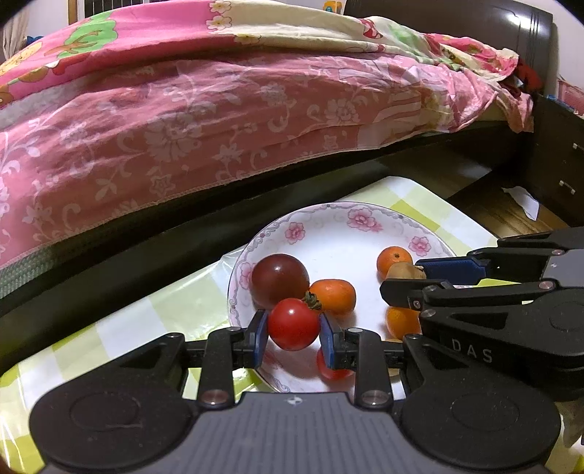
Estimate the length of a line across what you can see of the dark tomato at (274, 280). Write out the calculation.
True size ≈ 4.0 cm
Edge pixels: (250, 288), (306, 270)
Apparent size = √((306 − 250)² + (288 − 270)²) = 59 px
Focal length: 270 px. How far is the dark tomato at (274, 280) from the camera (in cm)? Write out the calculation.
Depth = focal length × true size / apparent size = 270 × 4.0 / 59 = 18.3 cm
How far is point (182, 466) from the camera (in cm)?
3.6
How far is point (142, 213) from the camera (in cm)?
19.4
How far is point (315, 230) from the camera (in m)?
0.244
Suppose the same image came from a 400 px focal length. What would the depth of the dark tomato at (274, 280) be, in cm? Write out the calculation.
Depth = focal length × true size / apparent size = 400 × 4.0 / 59 = 27.1 cm
